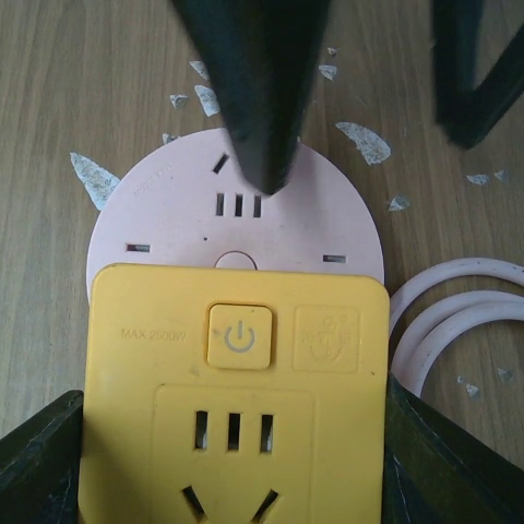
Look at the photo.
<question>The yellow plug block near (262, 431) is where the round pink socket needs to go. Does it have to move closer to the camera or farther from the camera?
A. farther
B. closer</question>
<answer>B</answer>
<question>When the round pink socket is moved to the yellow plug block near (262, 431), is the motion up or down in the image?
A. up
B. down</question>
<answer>B</answer>
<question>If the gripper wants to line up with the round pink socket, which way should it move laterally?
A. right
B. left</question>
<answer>B</answer>
